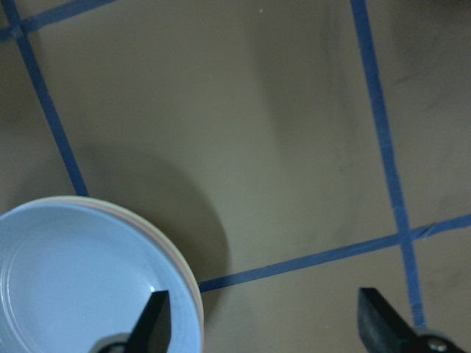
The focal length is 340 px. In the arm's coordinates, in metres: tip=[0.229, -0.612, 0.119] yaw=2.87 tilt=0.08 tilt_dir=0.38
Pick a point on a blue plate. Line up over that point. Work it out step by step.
Blue plate: at (81, 280)
Going straight down, the gripper lands at: (261, 223)
Error right in the image: about -0.154 m
Error up in the image: about -0.049 m
Image right, in the arm's axes = (cos(yaw), sin(yaw)) = (cos(2.87), sin(2.87)) = (-0.963, 0.268)
Image up, in the arm's axes = (-sin(yaw), cos(yaw)) = (-0.268, -0.963)
Move = error right * image right + error up * image up = -0.154 * (-0.963, 0.268) + (-0.049) * (-0.268, -0.963) = (0.161, 0.006) m
New position = tip + move = (0.229, -0.612) + (0.161, 0.006) = (0.390, -0.606) m
Length of the move = sqrt(0.161^2 + 0.006^2) = 0.161 m
Lined up to begin with (within 0.02 m)? 0.161 >= 0.02, so no
